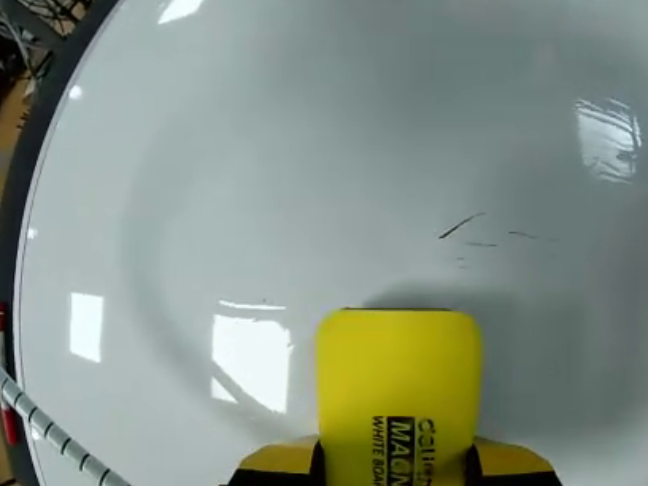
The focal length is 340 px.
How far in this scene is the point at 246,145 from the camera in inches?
6.33

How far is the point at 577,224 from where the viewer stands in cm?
11.9

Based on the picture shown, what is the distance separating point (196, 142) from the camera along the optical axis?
16.9cm

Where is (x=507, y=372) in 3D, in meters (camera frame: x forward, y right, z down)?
(0.115, 0.074, 0.052)

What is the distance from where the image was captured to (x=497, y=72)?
0.462ft

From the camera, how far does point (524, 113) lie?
0.438 feet

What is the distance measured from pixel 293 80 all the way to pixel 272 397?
0.155m

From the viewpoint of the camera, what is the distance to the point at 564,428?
0.335 ft

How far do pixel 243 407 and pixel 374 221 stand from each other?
3.98 inches

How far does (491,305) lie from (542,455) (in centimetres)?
7.6

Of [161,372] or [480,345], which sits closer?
[480,345]

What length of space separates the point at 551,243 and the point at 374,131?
3.71 inches

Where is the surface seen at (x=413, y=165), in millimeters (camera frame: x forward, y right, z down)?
(140, 38, -34)

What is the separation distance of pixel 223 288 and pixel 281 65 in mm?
121

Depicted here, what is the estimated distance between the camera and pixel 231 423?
0.450 ft

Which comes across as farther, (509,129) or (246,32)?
(246,32)

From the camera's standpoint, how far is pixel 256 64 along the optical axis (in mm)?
172

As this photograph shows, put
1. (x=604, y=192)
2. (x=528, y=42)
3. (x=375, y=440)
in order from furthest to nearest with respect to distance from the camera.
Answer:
1. (x=528, y=42)
2. (x=604, y=192)
3. (x=375, y=440)

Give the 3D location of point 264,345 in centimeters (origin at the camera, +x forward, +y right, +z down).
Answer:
(14.0, -2.7, 4.3)

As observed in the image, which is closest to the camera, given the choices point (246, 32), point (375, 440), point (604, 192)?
point (375, 440)

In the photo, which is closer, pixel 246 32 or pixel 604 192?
pixel 604 192

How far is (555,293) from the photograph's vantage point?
0.116 metres

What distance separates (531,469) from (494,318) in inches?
2.74
